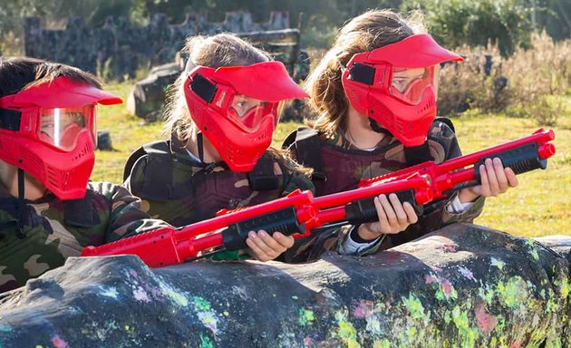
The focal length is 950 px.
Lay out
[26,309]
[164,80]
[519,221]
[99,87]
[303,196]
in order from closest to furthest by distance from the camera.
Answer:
[26,309] < [303,196] < [99,87] < [519,221] < [164,80]

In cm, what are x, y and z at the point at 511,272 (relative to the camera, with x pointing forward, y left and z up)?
(325, -77, -34)

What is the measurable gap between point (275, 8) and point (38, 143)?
32386mm

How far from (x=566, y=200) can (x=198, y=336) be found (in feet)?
23.9

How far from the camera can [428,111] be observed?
13.2ft

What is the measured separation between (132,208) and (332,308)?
3.77ft

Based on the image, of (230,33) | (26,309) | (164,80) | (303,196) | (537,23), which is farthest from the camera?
(537,23)

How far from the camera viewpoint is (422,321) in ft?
9.57

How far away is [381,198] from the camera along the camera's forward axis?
3.35m

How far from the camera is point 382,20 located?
444 centimetres

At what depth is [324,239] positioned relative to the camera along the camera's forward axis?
379 centimetres

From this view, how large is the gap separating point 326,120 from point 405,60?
676mm

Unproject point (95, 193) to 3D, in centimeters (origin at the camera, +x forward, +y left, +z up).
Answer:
(360, 72, -7)

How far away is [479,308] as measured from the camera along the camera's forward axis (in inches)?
122

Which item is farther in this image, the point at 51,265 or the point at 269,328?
the point at 51,265

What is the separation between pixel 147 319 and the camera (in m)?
2.32

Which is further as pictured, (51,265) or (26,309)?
(51,265)

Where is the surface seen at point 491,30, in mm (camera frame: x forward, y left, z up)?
(22500, -4883, 3402)

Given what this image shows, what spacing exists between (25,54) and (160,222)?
2069 cm

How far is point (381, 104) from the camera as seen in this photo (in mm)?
4082

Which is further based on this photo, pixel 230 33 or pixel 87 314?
pixel 230 33

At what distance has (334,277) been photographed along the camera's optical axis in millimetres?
2840

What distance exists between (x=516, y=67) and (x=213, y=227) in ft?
45.9
